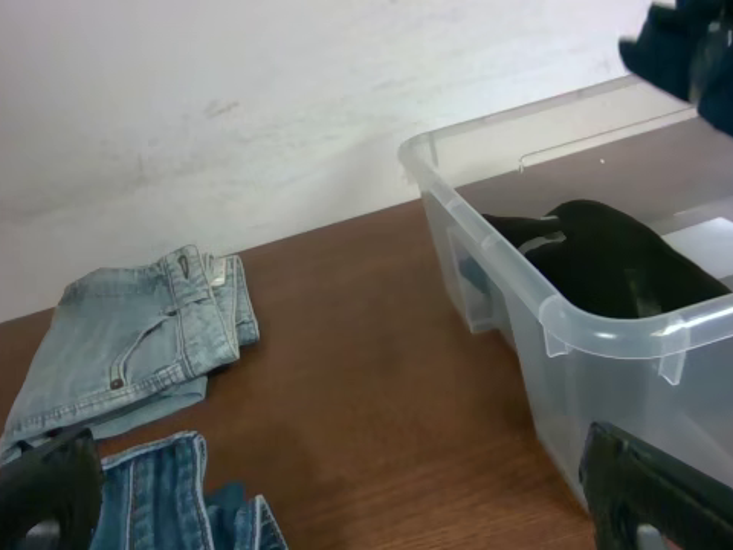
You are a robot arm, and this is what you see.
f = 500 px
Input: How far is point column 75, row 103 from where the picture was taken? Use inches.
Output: 20.6 in.
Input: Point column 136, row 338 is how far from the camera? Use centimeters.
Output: 43.5 cm.
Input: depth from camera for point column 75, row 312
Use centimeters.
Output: 49.4 cm.
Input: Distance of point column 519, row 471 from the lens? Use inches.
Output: 11.0 in.
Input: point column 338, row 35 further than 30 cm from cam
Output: Yes.
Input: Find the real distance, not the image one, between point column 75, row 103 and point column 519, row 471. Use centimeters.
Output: 55.6 cm.
